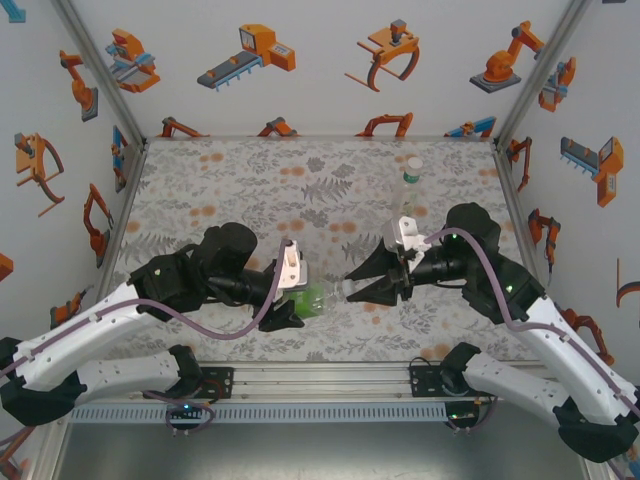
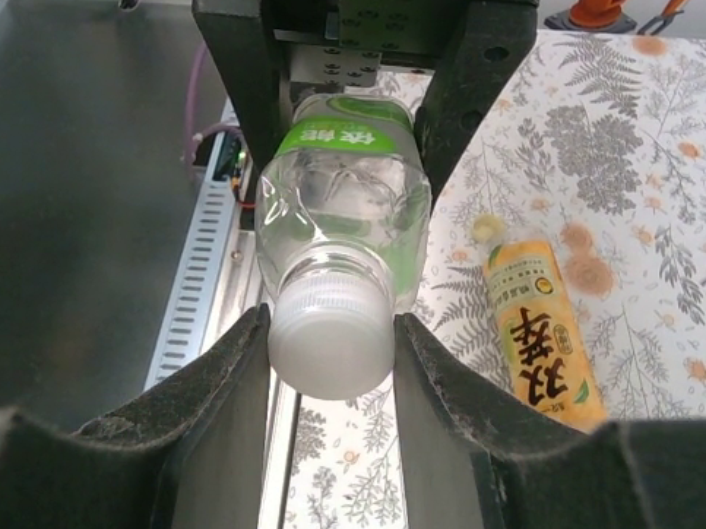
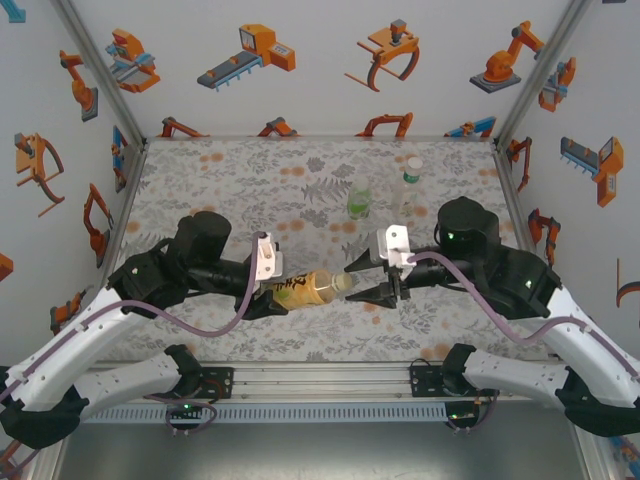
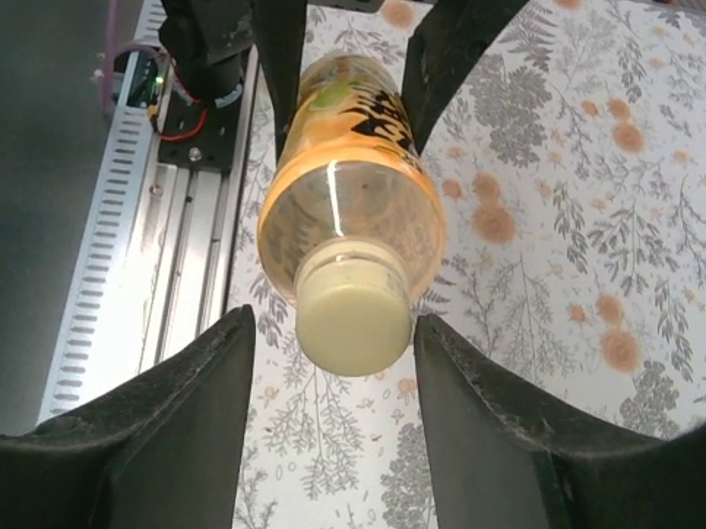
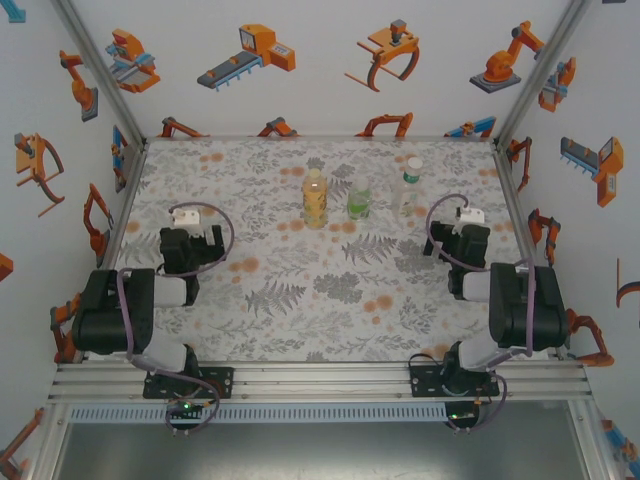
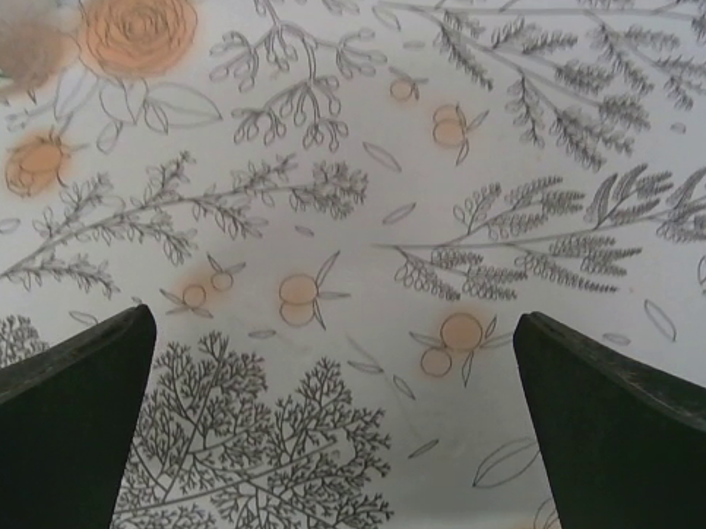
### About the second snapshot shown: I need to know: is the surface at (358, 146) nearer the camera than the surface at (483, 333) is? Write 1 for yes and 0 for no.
1

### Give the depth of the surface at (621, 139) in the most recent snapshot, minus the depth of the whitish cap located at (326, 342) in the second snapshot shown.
3.8 cm

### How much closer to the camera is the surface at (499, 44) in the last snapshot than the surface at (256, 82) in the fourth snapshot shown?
42.4 cm

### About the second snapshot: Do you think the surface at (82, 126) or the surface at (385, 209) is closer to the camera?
the surface at (385, 209)

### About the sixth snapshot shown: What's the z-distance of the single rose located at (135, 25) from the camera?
roughly 18.5 cm

